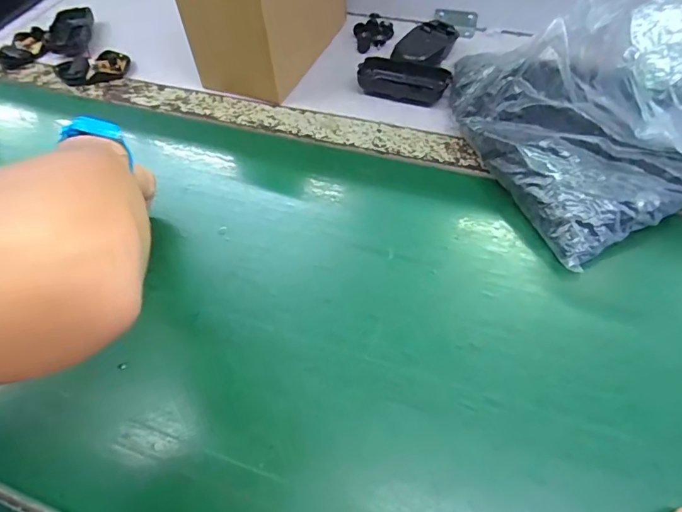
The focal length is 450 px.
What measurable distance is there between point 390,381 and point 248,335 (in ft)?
0.415

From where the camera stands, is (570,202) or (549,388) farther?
(570,202)

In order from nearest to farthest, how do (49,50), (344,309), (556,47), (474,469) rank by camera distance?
(474,469) → (344,309) → (556,47) → (49,50)

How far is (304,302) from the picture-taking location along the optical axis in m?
0.394

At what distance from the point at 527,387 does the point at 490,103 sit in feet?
0.910

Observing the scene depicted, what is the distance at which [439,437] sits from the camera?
344 mm

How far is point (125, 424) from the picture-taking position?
35.2 cm

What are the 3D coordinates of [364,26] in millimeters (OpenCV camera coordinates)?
(34, -328, 642)

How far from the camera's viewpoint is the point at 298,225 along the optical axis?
1.443ft

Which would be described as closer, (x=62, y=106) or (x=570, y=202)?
(x=570, y=202)

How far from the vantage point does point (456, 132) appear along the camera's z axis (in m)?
0.506

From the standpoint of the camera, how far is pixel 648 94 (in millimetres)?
341

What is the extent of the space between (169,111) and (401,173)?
30.6cm

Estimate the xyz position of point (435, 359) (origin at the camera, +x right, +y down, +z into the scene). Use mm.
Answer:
(76, 83, 359)

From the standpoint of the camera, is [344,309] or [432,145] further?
[432,145]

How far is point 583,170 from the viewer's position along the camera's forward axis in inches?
15.59

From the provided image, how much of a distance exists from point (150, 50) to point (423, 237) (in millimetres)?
563

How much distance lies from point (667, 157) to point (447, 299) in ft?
0.767

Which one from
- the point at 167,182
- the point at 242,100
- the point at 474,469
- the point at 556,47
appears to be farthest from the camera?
the point at 242,100

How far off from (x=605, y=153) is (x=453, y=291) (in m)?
0.185

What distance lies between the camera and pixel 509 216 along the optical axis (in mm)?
432

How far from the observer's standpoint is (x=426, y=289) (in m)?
0.390

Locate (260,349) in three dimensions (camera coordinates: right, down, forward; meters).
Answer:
(-0.068, 0.078, 0.378)
